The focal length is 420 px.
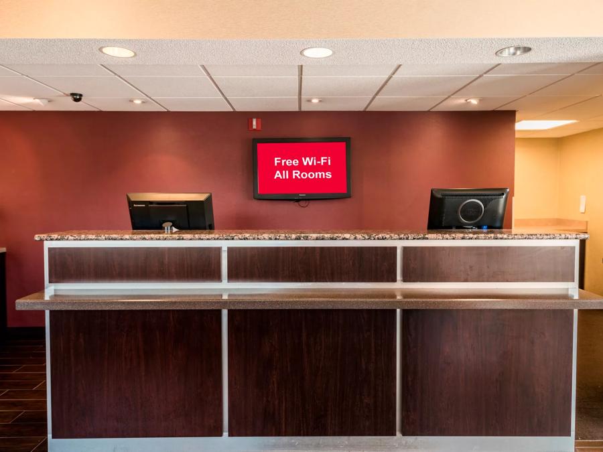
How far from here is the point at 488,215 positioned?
2.80m

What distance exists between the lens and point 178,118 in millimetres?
4887

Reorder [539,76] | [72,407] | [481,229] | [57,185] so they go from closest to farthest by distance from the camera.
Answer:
1. [72,407]
2. [481,229]
3. [539,76]
4. [57,185]

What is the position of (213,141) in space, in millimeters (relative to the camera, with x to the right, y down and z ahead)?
(-1024, -981, 4906)

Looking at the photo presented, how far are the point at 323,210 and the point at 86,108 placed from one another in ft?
9.46

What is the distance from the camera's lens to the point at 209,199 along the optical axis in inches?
116

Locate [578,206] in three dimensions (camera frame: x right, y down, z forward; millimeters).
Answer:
(4153, -291, 6328)

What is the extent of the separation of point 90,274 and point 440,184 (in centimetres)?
390

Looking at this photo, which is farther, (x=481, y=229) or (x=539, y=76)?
(x=539, y=76)

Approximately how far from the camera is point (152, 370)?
2.38 metres

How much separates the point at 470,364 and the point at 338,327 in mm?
776

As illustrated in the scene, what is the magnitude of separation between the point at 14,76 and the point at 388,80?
3.10 meters

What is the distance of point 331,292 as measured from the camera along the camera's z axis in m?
2.37

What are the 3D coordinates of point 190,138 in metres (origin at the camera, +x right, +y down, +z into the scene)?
(-1.29, -1.02, 4.90)

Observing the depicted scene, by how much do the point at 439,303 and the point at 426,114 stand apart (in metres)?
3.32

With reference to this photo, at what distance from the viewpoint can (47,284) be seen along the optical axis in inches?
94.4

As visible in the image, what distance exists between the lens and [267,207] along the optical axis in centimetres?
499

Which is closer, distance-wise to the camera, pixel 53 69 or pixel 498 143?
pixel 53 69

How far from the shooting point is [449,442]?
239cm

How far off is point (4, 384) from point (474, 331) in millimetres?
3642

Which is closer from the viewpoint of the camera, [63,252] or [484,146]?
[63,252]

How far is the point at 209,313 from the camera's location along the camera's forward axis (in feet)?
7.80

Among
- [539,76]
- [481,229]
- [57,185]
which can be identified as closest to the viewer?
[481,229]
